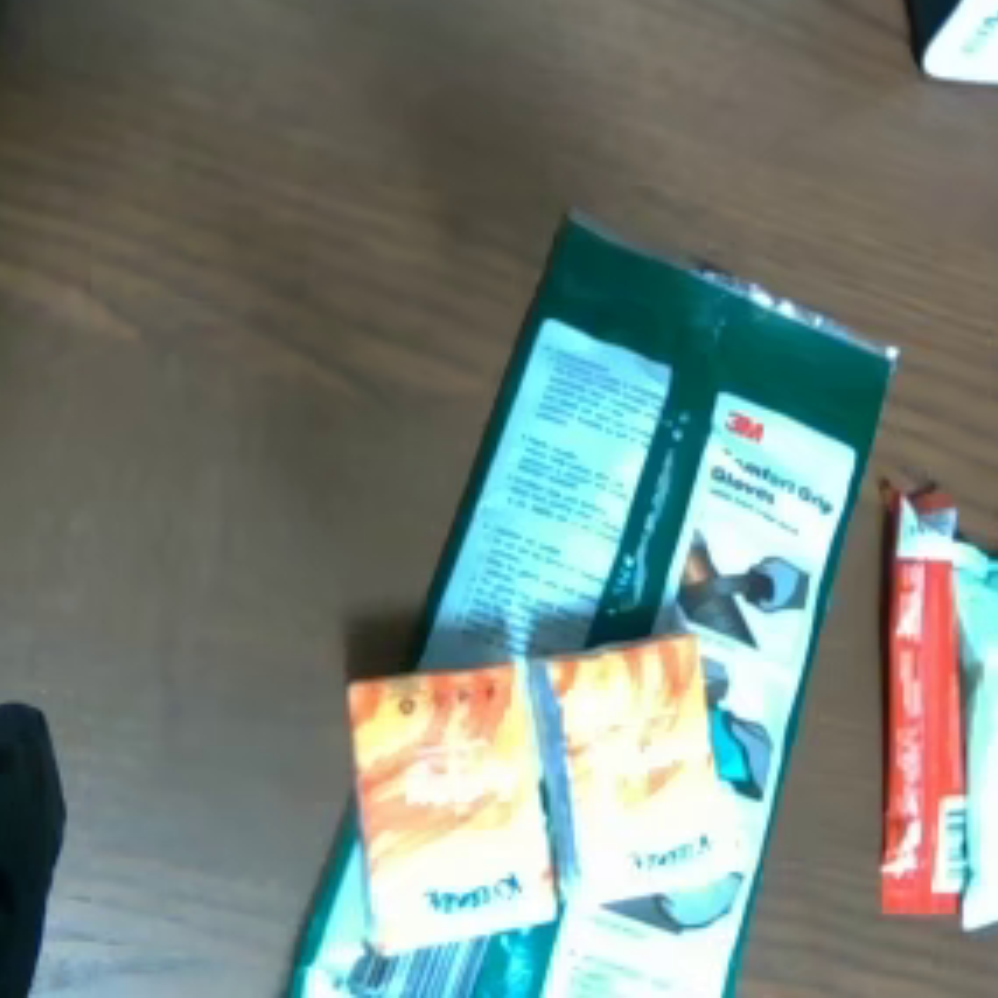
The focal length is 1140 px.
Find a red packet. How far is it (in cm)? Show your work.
Position in the image: (926, 821)
Edges: (924, 495), (924, 912)
Span in pixels = 912 − 495 = 417 px
True span ≈ 14.7 cm
Depth = focal length × true span ÷ span in pixels = 1140 × 14.7 ÷ 417 = 40.2 cm
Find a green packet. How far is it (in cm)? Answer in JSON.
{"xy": [653, 520], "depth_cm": 40.2}
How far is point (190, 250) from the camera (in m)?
0.396
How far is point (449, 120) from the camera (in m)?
0.436
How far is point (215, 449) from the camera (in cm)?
37.9
